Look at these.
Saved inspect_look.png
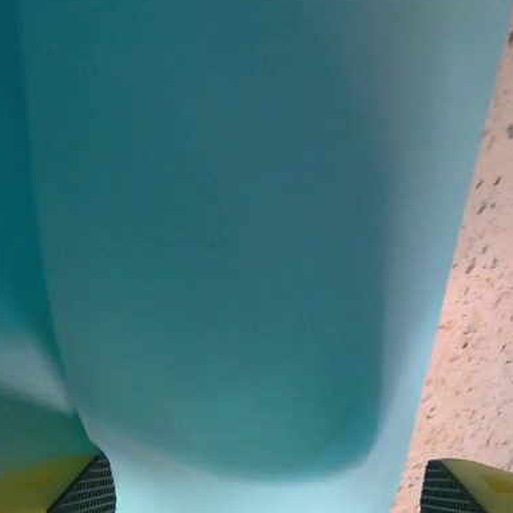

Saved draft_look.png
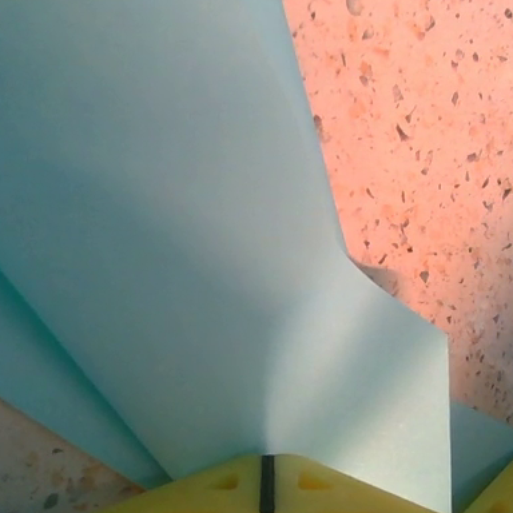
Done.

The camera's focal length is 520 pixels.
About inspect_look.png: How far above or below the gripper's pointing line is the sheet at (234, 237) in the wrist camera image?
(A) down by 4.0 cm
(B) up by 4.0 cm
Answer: B
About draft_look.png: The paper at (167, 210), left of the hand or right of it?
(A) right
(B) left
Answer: B
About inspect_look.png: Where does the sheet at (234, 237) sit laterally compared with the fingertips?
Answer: Left by 0.6 cm
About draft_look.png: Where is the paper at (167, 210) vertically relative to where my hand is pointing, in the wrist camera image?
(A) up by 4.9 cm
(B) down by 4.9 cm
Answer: A
